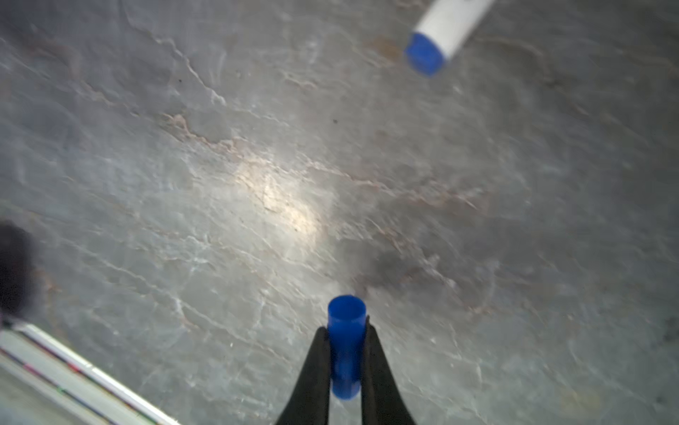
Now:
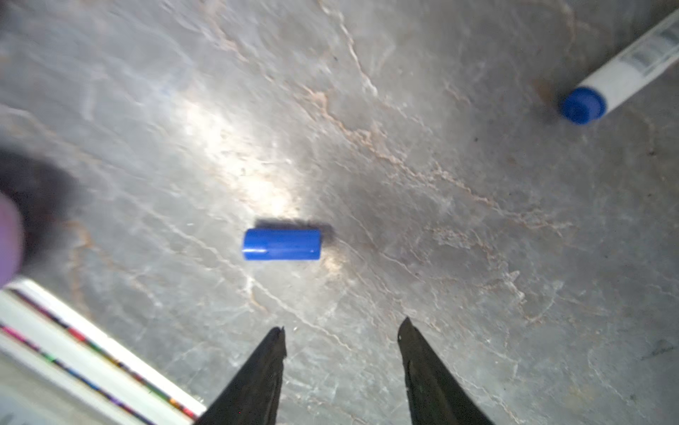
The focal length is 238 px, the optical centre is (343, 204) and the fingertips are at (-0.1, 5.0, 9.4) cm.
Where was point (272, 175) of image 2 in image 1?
[164, 200]
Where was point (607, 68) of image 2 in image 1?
[434, 7]
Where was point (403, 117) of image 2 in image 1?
[256, 118]
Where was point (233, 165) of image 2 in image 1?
[133, 198]
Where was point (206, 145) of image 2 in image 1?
[108, 185]
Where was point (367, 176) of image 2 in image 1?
[244, 183]
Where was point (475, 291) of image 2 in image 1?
[396, 284]
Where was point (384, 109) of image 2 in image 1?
[236, 115]
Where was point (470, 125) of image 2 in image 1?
[323, 108]
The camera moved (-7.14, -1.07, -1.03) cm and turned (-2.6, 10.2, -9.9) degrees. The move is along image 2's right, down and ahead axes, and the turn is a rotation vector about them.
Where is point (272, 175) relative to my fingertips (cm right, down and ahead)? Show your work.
Match in image 1: (164, 200)
Lens distortion: small
With the camera's turn undone = (164, 200) rotated by (2.6, -10.2, 9.9) degrees = (91, 147)
Disparity in x = 91 - 272 = -181 px
Pixels from centre = 91 - 343 = -252 px
Depth = (focal length · move right - pixels from centre · move ahead) / disparity = (238 · (-7.14) - (-252) · (-1.03)) / (-181) = (-1699.32 - 259.56) / (-181) = -1958.88 / (-181) = 10.8 cm
Right of the camera = (x - centre x) · depth / focal length = (272 - 343) · 10.8 / 238 = -3.2 cm
Down from the camera = (y - centre y) · depth / focal length = (175 - 204) · 10.8 / 238 = -1.3 cm
Offset = (right, down, depth) - fingertips = (-3.2, -1.3, 10.8) - (-0.1, 5.0, 9.4) = (-3.1, -6.3, 1.4) cm
Would the fingertips close on that exact spot? no
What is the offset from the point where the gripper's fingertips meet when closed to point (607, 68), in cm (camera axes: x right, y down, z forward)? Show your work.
Match in image 1: (434, 7)
Lens distortion: small
With the camera's turn undone = (434, 7) rotated by (2.6, -10.2, 9.9) degrees = (423, 16)
Disparity in x = 423 - 607 = -184 px
Pixels from centre = 423 - 343 = 80 px
Depth = (focal length · move right - pixels from centre · move ahead) / disparity = (238 · (-7.14) - 80 · (-1.03)) / (-184) = (-1699.32 - (-82.4)) / (-184) = -1616.92 / (-184) = 8.8 cm
Right of the camera ≈ 9.8 cm
Down from the camera ≈ -4.7 cm
Offset = (right, down, depth) - fingertips = (9.8, -4.7, 8.8) - (-0.1, 5.0, 9.4) = (9.9, -9.7, -0.6) cm
Would the fingertips close on that exact spot? no
